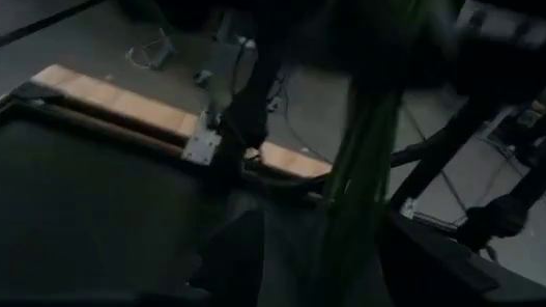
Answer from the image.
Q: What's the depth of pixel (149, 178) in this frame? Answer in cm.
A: 59.1 cm.
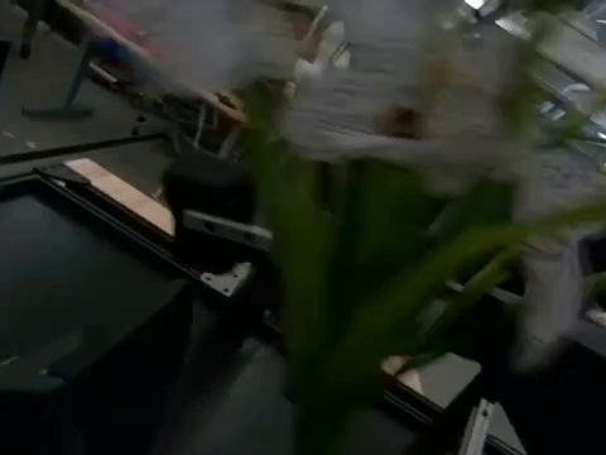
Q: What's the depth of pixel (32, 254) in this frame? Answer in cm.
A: 47.9 cm.
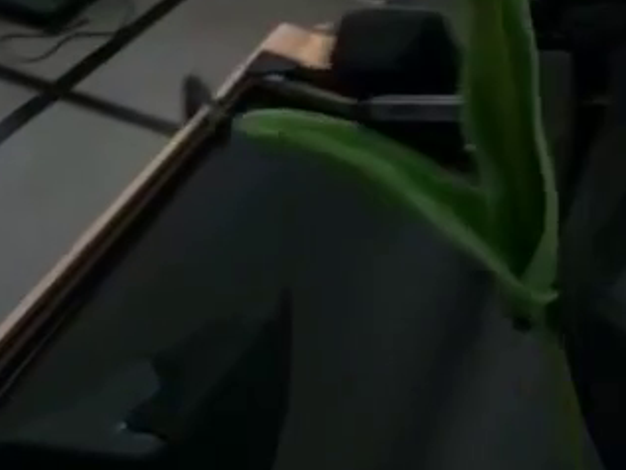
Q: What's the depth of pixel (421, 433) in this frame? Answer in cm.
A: 53.1 cm.
